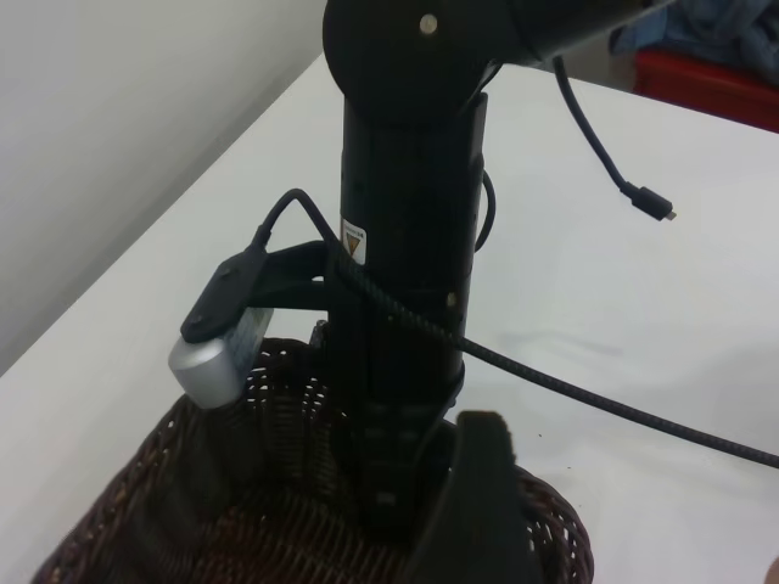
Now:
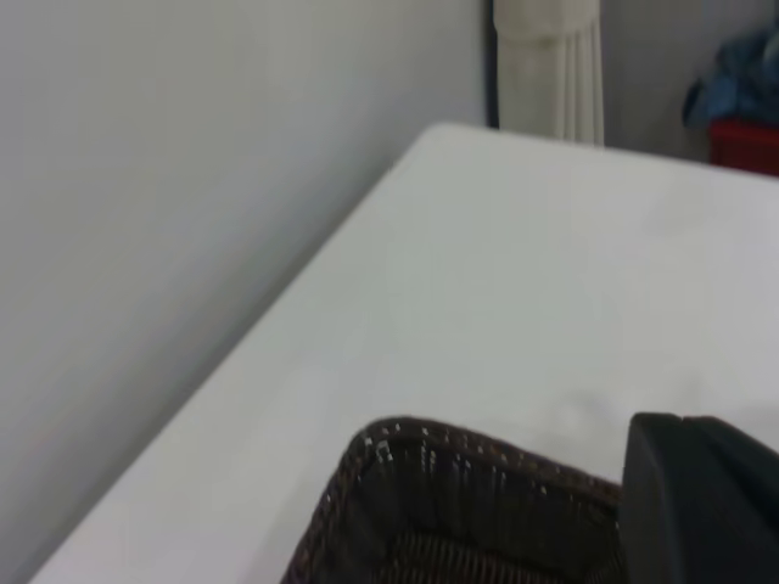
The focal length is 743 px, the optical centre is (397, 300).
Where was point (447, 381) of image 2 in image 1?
hidden
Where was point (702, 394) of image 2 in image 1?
[620, 339]
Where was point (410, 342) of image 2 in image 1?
hidden
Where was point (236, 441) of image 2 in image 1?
[110, 373]
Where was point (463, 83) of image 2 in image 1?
out of view
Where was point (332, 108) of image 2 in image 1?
out of view
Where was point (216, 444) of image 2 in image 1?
[85, 376]
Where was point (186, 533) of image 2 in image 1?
[47, 477]
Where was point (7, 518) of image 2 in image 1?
out of view
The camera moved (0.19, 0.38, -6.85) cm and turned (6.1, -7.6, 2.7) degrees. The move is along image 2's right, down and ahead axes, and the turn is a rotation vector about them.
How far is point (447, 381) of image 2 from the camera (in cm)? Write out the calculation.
Match in image 1: hidden, so can't triangulate
Estimated depth ≈ 68.4 cm
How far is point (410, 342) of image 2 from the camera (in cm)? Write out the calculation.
Match in image 1: hidden, so can't triangulate
Estimated depth ≈ 72.9 cm
